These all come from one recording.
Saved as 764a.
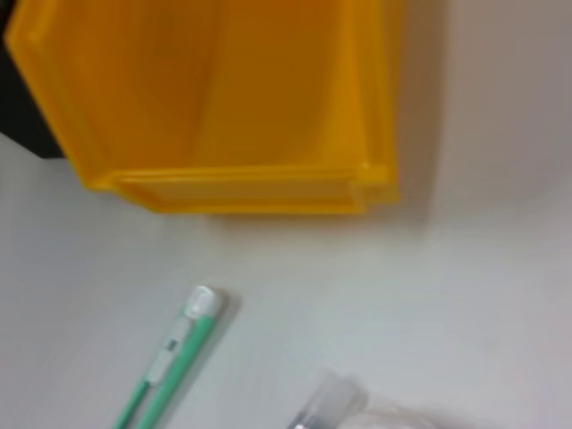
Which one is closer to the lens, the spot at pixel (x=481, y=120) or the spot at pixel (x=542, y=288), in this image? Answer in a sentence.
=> In the comparison between the spot at pixel (x=481, y=120) and the spot at pixel (x=542, y=288), the closer to the camera is the spot at pixel (x=542, y=288).
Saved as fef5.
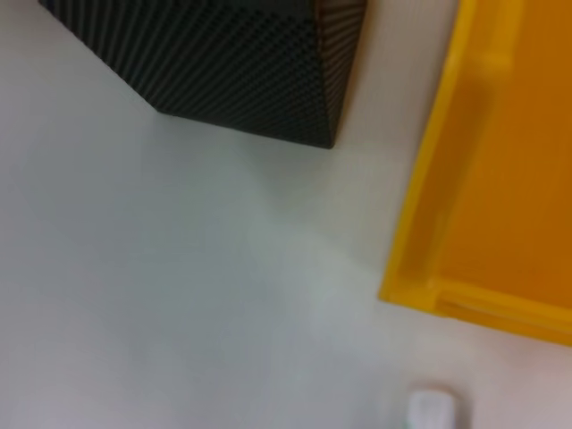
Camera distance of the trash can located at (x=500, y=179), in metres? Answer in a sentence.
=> Seen from the camera, the trash can located at (x=500, y=179) lies at a depth of 0.191 metres.
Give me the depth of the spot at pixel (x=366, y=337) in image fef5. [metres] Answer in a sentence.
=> The camera sees the spot at pixel (x=366, y=337) in image fef5 at a depth of 0.192 metres.
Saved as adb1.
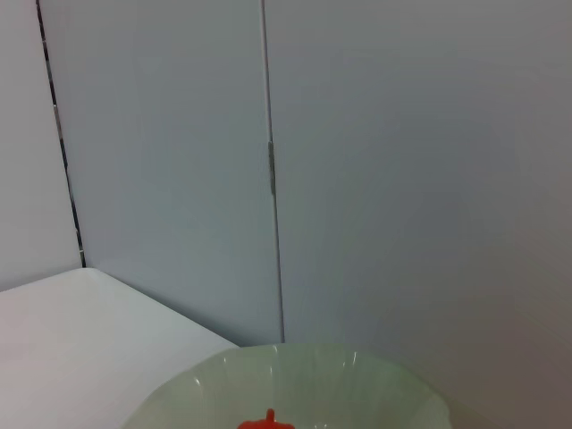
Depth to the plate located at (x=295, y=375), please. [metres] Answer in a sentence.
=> Along the camera's viewing axis, the plate located at (x=295, y=375) is 0.443 metres out.
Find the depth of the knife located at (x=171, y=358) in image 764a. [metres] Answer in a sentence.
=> Looking through the camera, the knife located at (x=171, y=358) in image 764a is about 0.265 metres away.
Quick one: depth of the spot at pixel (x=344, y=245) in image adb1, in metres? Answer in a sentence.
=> Along the camera's viewing axis, the spot at pixel (x=344, y=245) in image adb1 is 0.426 metres out.
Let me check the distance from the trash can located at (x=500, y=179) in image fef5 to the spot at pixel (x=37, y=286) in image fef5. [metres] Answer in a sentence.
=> The actual distance between the trash can located at (x=500, y=179) in image fef5 and the spot at pixel (x=37, y=286) in image fef5 is close to 0.176 metres.
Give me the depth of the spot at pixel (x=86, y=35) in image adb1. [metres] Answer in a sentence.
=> The spot at pixel (x=86, y=35) in image adb1 appears at a camera distance of 0.626 metres.
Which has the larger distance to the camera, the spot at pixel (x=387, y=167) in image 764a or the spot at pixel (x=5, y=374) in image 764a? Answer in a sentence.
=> Comparing how far the spot at pixel (x=387, y=167) in image 764a and the spot at pixel (x=5, y=374) in image 764a are from the camera, the farther is the spot at pixel (x=5, y=374) in image 764a.
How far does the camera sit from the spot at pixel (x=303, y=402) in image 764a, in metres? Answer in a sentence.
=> Judging by eye, the spot at pixel (x=303, y=402) in image 764a is 0.241 metres from the camera.
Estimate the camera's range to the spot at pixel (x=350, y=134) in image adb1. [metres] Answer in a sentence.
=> In camera coordinates, the spot at pixel (x=350, y=134) in image adb1 has a depth of 0.392 metres.
